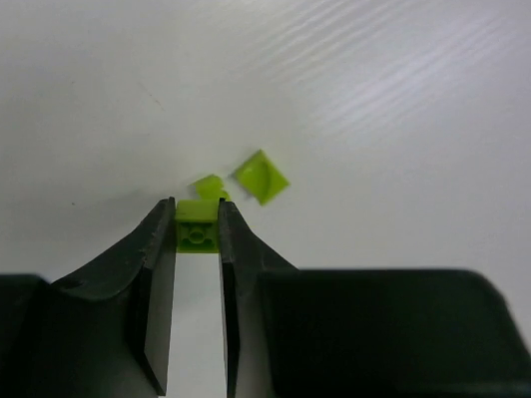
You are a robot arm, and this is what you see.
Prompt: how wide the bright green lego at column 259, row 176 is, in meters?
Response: My estimate is 0.019 meters.

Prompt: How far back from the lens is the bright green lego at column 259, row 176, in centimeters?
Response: About 17.0 centimeters.

